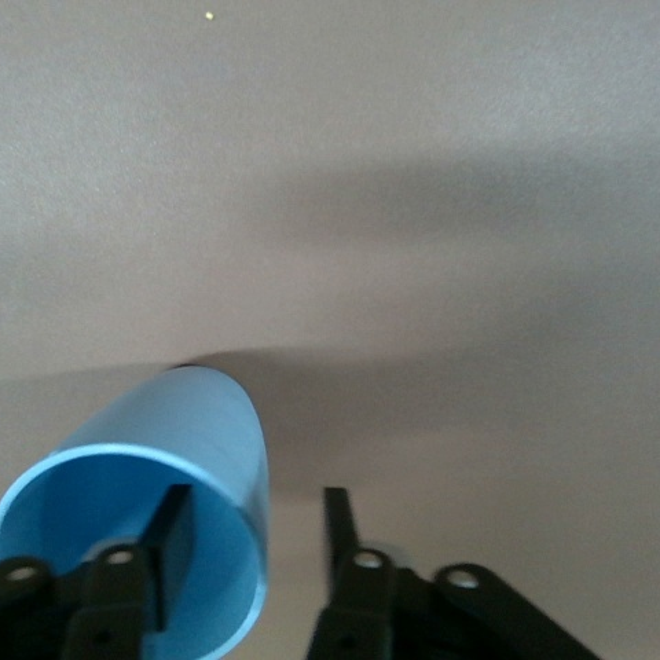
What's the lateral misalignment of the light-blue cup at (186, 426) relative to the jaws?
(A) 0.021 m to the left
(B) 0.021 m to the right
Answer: A
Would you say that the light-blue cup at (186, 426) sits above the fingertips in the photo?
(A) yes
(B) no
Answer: A
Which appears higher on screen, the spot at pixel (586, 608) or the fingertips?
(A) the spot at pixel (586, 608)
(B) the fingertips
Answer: B
